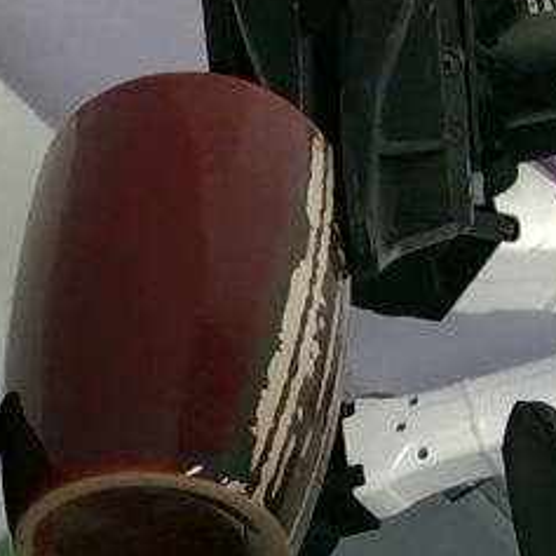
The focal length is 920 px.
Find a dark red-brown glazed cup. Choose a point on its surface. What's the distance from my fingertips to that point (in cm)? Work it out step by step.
Where the fingertips would meet: at (248, 415), depth ≈ 14.9 cm
Dark red-brown glazed cup: at (177, 348), depth ≈ 13.1 cm
Ahead = object depth - fingertip depth = 13.1 - 14.9 = -1.8 cm
Right of the fingertips ≈ -0.9 cm
Down from the fingertips ≈ -1.2 cm
Straight-line distance = √(ahead² + right² + down²) = √((-1.8)² + (-0.9)² + (-1.2)²) = 2.3 cm
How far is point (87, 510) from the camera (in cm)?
12.9
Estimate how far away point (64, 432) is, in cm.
12.7
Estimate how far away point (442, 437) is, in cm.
53.3
